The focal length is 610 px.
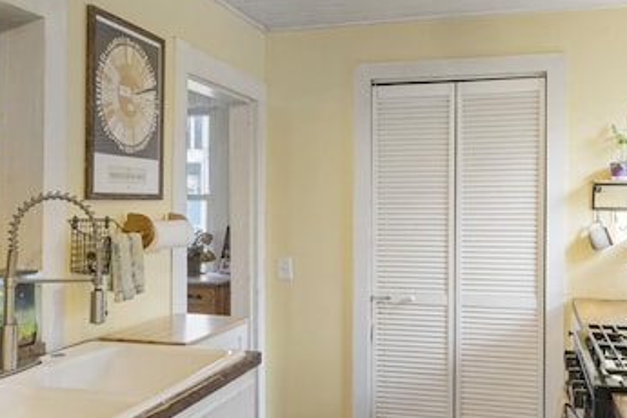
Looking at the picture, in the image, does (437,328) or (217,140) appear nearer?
(437,328)

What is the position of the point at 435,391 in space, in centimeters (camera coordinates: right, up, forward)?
(67, -100, 333)

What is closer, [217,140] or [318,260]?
[318,260]

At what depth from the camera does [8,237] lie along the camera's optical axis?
77.0 inches

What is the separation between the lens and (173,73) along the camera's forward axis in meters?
2.68

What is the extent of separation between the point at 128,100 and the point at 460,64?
1.77 metres

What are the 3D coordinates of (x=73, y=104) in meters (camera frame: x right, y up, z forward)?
(-0.79, 0.35, 2.08)

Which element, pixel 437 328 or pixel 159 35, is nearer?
pixel 159 35

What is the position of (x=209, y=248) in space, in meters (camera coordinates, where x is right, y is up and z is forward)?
(-0.82, -0.31, 5.01)

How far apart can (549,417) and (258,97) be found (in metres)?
2.35

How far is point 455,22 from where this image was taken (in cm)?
327

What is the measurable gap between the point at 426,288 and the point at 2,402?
221 cm

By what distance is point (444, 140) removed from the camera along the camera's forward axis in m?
3.30

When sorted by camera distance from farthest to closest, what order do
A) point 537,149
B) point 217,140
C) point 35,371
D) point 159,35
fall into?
point 217,140
point 537,149
point 159,35
point 35,371

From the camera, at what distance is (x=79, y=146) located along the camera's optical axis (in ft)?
6.92

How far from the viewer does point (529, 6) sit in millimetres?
3051

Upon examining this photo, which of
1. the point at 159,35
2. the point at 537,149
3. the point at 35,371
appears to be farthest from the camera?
the point at 537,149

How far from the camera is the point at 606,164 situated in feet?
9.92

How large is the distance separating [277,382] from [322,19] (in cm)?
211

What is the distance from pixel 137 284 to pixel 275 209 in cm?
166

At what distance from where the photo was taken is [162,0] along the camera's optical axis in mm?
2612

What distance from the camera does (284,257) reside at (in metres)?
3.61

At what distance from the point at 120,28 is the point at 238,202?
146cm
